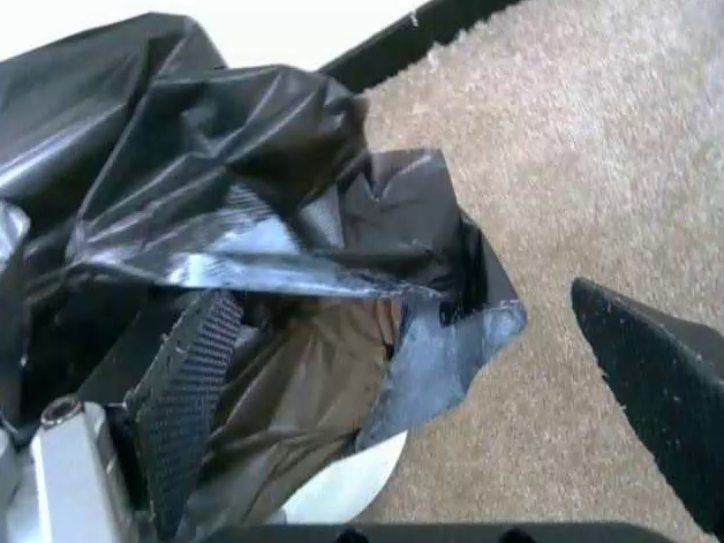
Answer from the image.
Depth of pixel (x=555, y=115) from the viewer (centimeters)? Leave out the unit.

39.1

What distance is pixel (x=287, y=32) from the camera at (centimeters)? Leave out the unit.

46.2

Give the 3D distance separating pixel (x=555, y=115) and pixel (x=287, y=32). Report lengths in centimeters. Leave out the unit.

31.9

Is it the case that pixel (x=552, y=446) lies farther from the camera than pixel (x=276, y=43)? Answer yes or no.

No.

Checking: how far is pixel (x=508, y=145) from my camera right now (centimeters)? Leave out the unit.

40.3

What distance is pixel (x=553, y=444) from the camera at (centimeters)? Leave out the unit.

29.4

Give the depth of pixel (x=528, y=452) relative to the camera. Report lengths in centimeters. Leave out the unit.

29.9

